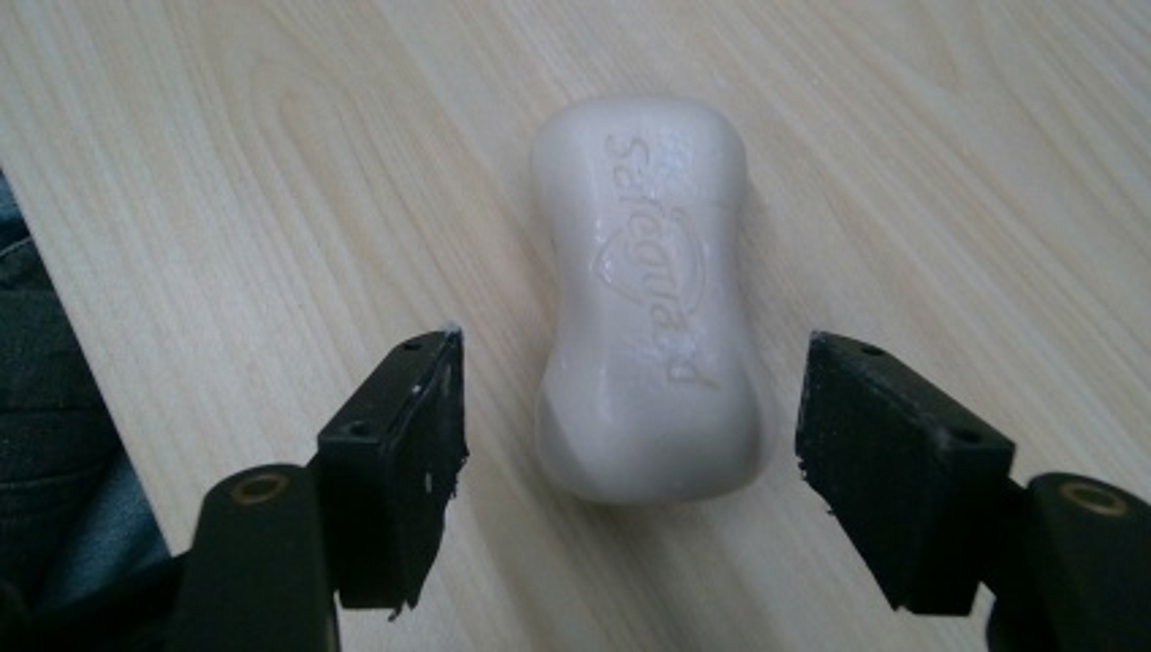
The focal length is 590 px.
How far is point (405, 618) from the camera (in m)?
0.132
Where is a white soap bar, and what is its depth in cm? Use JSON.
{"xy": [650, 411], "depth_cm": 11.4}
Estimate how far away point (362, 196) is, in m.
0.157
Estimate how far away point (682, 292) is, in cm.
11.9
